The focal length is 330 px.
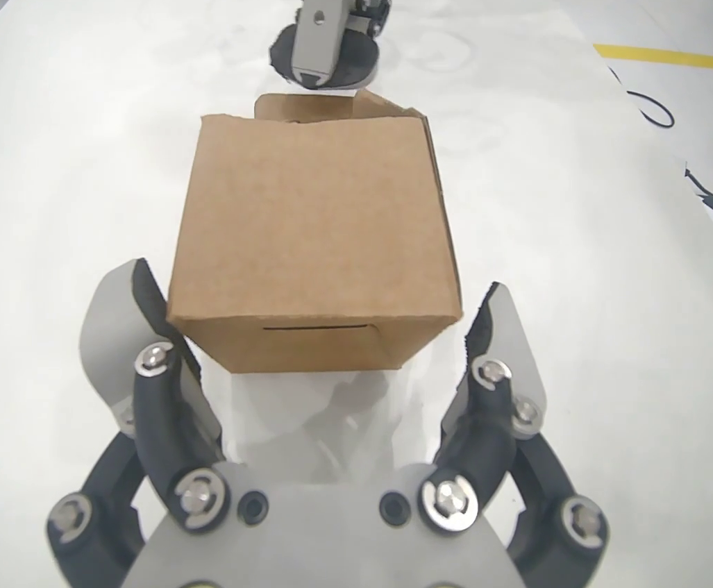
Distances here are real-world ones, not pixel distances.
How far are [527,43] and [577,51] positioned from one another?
50 mm

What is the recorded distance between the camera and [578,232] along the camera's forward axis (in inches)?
8.21

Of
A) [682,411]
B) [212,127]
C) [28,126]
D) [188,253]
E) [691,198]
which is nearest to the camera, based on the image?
[188,253]

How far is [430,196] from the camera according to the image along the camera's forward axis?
106mm

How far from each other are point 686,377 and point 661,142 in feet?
0.627

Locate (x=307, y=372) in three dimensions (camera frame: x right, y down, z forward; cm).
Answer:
(-2.3, 3.7, 15.7)

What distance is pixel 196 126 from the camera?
8.47 inches

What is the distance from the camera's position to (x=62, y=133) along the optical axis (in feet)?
0.662

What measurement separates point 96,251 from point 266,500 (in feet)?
0.597

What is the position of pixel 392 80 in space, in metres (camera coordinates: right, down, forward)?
(0.029, -0.168, 0.253)

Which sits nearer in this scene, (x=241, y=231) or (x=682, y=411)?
(x=241, y=231)

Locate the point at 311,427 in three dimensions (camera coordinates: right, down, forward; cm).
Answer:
(-2.0, 5.9, 14.9)

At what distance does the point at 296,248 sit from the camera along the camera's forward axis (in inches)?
3.66

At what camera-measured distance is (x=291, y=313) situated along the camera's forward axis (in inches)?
3.36

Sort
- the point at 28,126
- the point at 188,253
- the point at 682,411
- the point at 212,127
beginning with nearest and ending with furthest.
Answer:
1. the point at 188,253
2. the point at 212,127
3. the point at 682,411
4. the point at 28,126

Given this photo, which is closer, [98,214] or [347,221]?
[347,221]

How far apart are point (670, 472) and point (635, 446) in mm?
20

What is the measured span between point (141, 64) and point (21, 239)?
17.1 cm

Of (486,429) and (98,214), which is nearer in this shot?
(486,429)

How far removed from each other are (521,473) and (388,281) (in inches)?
2.27

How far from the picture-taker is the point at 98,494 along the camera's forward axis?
0.070 metres

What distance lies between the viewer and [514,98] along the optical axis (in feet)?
0.847

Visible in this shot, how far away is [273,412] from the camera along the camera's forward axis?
0.150 metres
